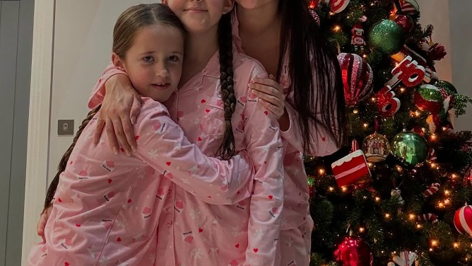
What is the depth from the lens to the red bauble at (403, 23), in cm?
201.2
